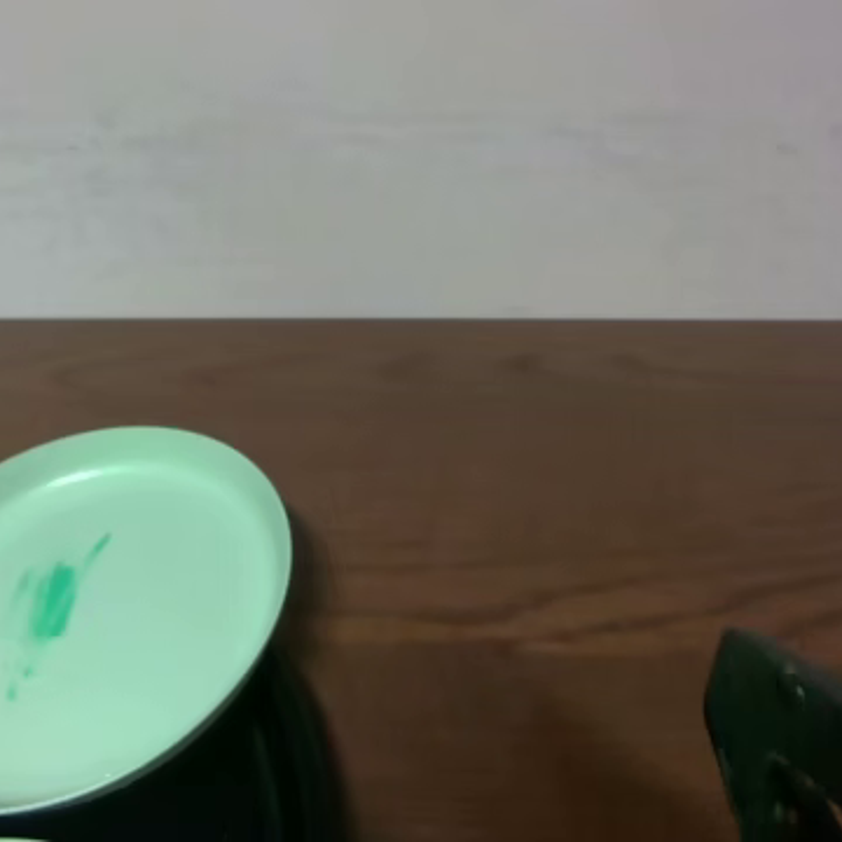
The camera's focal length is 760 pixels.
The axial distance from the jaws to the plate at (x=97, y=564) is 19.7 centimetres.
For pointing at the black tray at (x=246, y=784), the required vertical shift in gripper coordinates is down.
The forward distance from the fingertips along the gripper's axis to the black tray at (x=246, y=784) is 11.3 centimetres.
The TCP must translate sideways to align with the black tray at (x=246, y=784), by 2.6 centimetres left.
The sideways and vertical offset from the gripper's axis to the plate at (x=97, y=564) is 9.7 centimetres left and 12.1 centimetres down.
